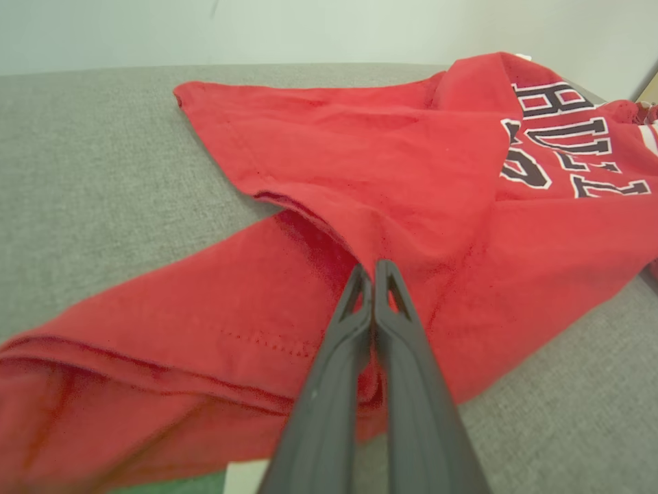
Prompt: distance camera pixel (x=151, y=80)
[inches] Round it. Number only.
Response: 8

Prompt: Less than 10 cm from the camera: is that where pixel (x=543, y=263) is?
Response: No

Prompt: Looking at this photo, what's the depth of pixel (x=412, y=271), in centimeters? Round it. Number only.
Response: 12

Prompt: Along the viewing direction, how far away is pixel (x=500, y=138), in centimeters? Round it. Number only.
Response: 19

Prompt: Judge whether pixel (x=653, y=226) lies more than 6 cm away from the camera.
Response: Yes

